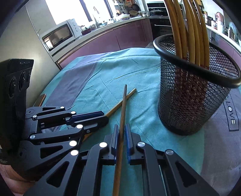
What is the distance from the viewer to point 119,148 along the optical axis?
9.8 cm

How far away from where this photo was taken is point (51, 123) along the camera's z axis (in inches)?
4.02

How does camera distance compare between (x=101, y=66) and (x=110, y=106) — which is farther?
(x=101, y=66)

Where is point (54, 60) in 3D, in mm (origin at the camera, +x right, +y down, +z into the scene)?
(-431, -285, 433)

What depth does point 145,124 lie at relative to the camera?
0.403 ft

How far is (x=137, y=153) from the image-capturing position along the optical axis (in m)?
0.071

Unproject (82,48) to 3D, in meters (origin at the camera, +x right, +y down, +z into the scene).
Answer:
(-0.303, -0.435, 0.582)

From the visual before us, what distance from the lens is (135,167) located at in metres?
0.093

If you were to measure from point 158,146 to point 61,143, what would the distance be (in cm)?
10.9

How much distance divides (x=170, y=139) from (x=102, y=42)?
36.45 inches

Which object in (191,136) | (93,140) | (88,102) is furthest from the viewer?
(88,102)

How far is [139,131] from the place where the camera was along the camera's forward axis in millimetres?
119

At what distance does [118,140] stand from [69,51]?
2.270 ft

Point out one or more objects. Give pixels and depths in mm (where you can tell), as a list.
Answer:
- microwave [60, 35]
- darker brown chopstick [123, 108]: 134 mm

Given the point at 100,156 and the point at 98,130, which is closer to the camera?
the point at 100,156

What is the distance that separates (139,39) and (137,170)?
6.192 ft

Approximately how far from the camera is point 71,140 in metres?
0.083

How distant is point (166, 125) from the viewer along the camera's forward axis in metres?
0.109
